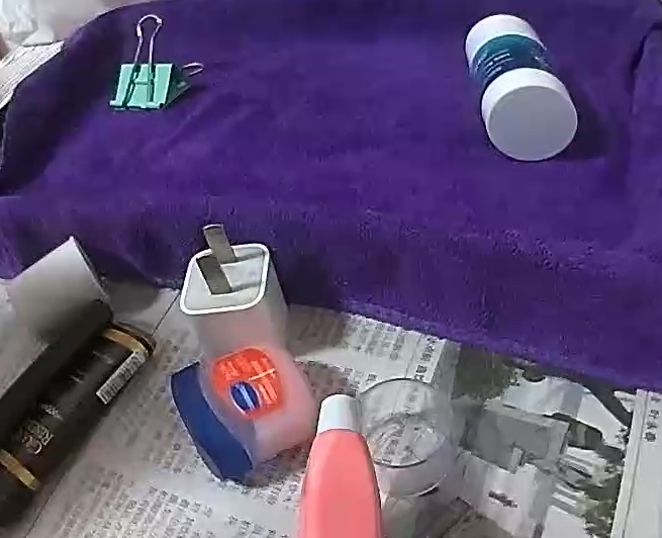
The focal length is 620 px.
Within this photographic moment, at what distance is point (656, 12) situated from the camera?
0.257 meters

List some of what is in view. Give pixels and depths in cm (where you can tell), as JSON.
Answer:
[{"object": "clear cap", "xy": [407, 437]}, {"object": "pink tube", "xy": [340, 536], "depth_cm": 11.2}]

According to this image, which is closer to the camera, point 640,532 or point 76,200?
point 640,532

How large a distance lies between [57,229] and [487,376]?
165 mm

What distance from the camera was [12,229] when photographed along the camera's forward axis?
23.3 cm

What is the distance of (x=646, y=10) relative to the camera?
0.262 m

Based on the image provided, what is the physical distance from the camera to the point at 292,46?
0.348 meters

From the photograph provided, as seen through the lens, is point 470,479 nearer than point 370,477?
No

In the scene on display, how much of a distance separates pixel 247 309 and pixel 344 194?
8.2 cm

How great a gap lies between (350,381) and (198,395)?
46mm

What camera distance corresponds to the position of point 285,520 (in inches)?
6.07

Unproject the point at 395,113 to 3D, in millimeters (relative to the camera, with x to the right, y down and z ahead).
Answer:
(29, -72, 279)

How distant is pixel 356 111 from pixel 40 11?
336mm

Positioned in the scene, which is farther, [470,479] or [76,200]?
[76,200]

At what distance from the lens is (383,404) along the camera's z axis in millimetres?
176

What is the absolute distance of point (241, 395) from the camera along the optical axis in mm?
162

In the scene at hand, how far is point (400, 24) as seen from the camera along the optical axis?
1.074 ft

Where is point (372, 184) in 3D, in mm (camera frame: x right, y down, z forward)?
(16, -33, 242)
